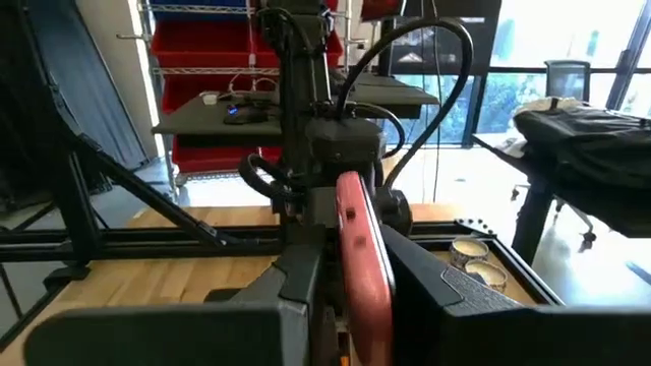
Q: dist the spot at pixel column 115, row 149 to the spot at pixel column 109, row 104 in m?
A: 0.37 meters
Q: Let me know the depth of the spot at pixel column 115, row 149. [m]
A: 2.59 meters
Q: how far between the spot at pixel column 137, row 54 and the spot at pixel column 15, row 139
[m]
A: 1.04 meters
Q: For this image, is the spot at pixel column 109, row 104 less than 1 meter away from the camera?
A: no
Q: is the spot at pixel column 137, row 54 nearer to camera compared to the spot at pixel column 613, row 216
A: no
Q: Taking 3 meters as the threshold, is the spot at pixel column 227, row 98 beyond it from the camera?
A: no
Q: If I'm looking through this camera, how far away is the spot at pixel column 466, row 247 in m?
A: 0.56 meters
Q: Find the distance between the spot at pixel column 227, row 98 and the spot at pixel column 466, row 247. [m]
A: 0.94 meters
